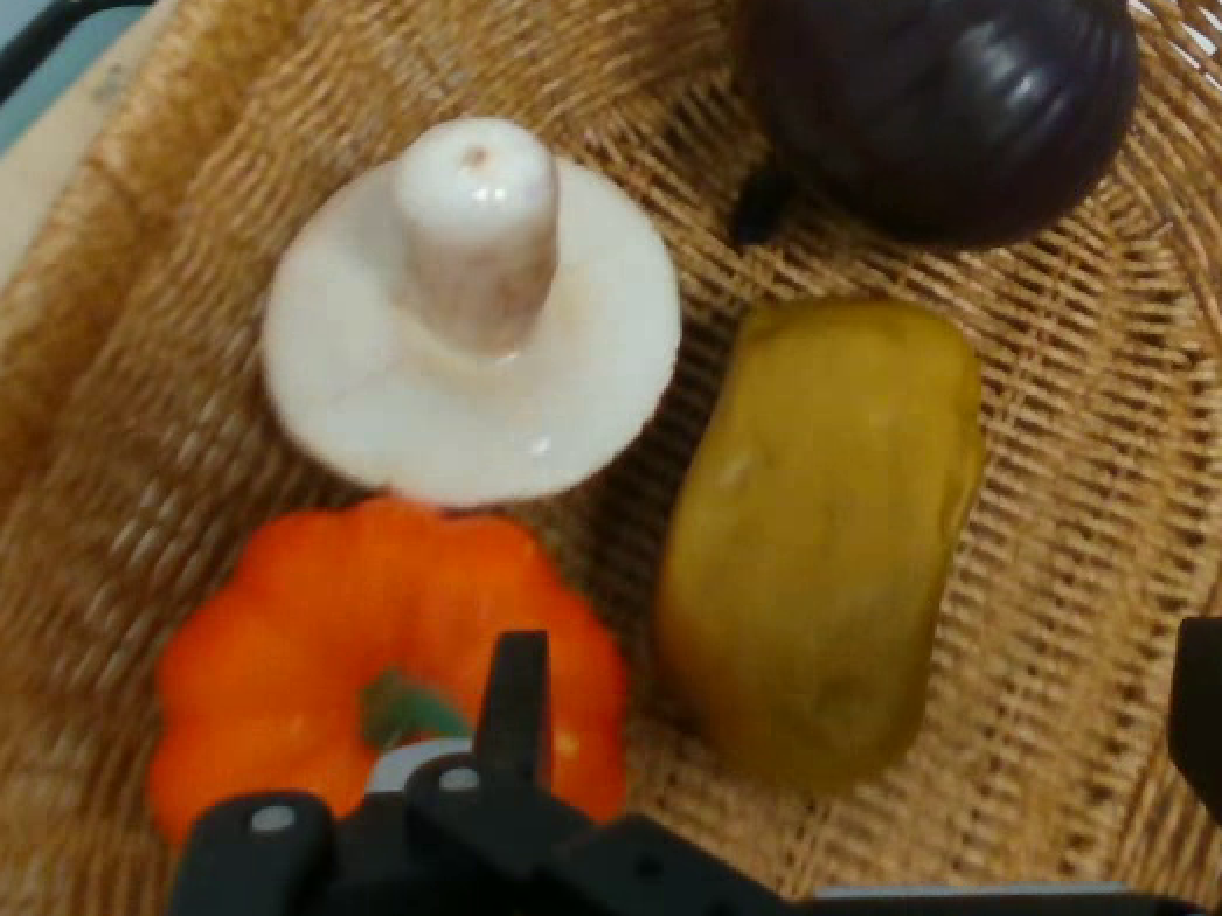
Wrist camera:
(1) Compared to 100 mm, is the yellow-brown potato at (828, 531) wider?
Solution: no
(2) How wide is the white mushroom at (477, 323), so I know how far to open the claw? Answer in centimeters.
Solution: Something like 7.8 cm.
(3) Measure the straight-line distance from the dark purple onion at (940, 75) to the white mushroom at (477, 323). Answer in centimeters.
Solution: Best guess: 9.0 cm.
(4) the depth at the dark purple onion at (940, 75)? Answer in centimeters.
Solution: I'd say 24.3 cm.
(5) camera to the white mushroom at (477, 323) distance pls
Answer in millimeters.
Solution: About 249 mm.
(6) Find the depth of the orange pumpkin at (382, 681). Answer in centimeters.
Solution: 22.8 cm.
